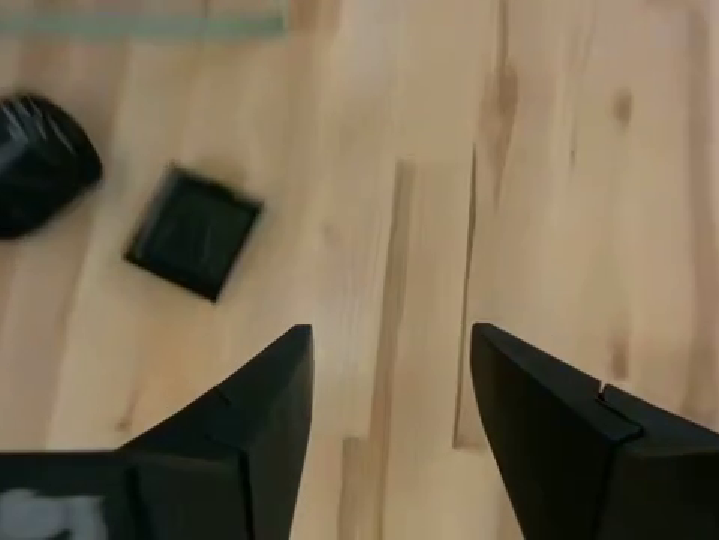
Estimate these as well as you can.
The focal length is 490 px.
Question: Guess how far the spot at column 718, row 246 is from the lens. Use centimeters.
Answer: 26.1

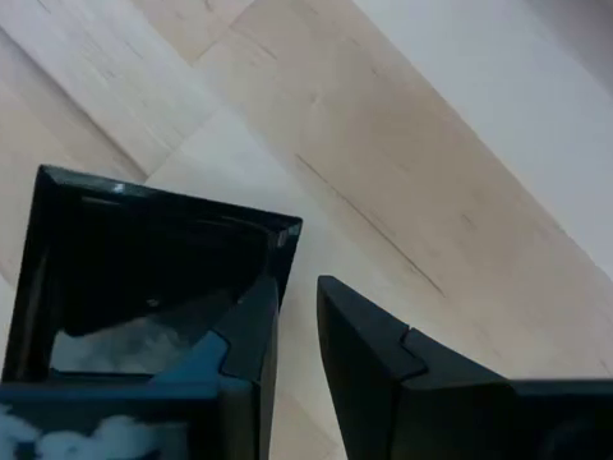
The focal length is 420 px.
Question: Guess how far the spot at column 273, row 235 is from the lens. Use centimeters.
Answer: 11.5

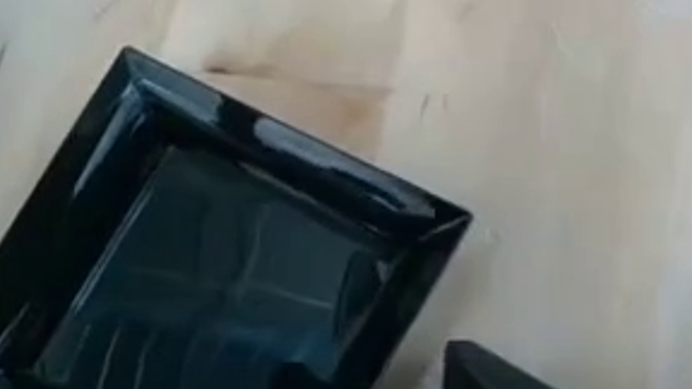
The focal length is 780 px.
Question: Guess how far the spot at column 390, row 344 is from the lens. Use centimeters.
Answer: 9.9

